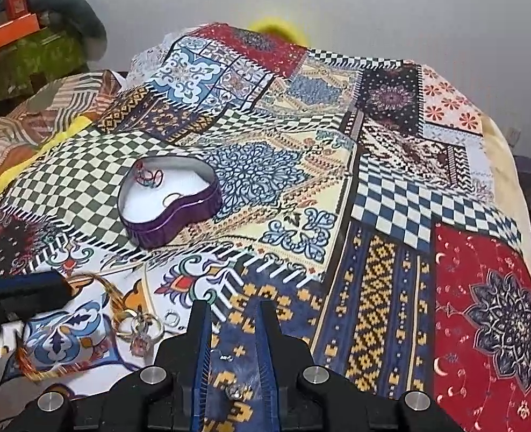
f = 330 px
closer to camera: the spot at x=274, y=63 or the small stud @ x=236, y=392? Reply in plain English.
Looks like the small stud @ x=236, y=392.

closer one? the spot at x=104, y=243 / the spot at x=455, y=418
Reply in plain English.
The spot at x=455, y=418 is closest.

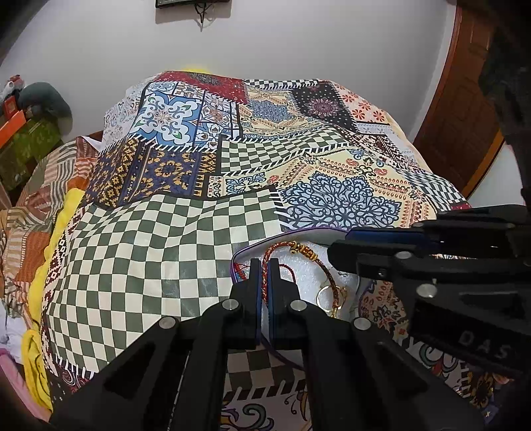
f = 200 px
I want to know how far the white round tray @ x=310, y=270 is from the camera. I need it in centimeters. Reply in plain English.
13.6 centimeters.

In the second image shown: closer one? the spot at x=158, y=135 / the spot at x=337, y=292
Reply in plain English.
The spot at x=337, y=292 sits closer.

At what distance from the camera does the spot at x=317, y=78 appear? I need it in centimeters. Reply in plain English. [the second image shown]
113.4 centimeters or so.

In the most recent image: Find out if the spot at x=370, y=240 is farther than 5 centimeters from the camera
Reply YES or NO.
YES

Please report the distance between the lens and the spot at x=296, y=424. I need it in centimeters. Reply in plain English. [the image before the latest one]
Estimated at 6.4 centimeters.

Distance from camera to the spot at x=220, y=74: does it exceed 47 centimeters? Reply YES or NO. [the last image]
YES

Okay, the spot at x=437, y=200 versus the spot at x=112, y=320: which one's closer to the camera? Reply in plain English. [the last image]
The spot at x=112, y=320 is nearer the lens.

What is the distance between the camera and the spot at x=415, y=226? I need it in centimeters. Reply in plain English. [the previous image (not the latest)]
29.2 centimeters.

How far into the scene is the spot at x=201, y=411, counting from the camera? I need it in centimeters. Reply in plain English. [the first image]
I'd say 7.1 centimeters.

